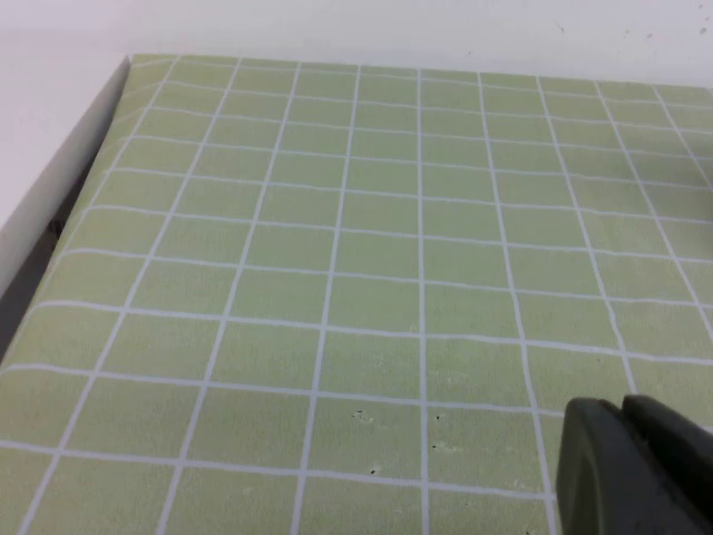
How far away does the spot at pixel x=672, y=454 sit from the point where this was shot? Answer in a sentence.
The camera is separated from the spot at pixel x=672, y=454 by 92 millimeters.
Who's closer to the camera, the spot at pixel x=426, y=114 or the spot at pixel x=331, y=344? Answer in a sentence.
For the spot at pixel x=426, y=114 versus the spot at pixel x=331, y=344, closer to the camera is the spot at pixel x=331, y=344.
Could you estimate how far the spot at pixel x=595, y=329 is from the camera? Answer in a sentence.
From the lens, the spot at pixel x=595, y=329 is about 335 millimeters away.
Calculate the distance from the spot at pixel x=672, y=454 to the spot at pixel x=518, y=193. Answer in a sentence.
Measured in 3D, the distance from the spot at pixel x=672, y=454 to the spot at pixel x=518, y=193 is 341 millimeters.
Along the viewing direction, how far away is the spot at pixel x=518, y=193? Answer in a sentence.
The spot at pixel x=518, y=193 is at a depth of 419 millimeters.
